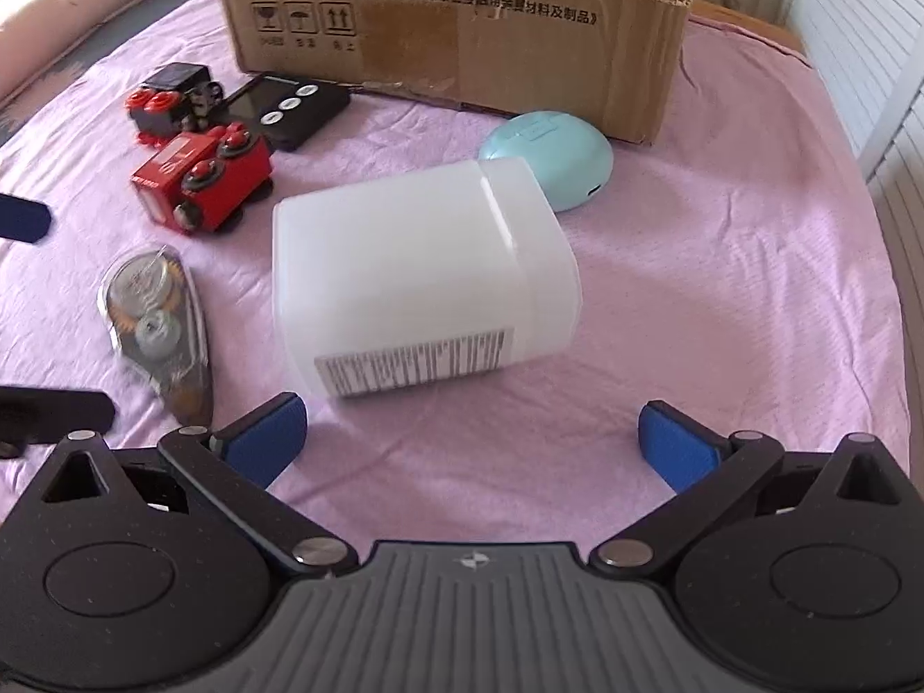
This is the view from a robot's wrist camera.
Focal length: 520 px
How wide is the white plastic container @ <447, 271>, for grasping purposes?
about 3.2 inches
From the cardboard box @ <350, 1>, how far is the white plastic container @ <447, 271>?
about 6.6 inches
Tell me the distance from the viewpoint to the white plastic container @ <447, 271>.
about 5.4 inches
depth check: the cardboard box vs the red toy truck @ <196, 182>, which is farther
the cardboard box
